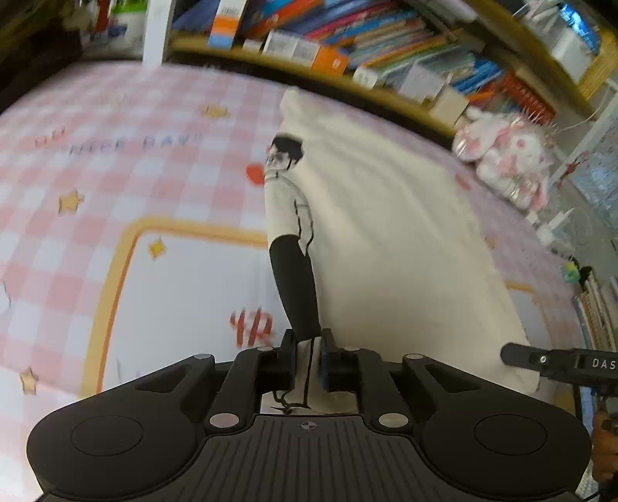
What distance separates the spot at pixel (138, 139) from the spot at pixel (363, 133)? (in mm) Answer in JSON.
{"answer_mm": 254}
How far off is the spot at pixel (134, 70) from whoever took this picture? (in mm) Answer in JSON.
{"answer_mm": 313}
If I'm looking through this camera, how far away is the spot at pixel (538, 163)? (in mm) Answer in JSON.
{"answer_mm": 410}
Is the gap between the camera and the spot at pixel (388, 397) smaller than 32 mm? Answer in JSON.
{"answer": false}
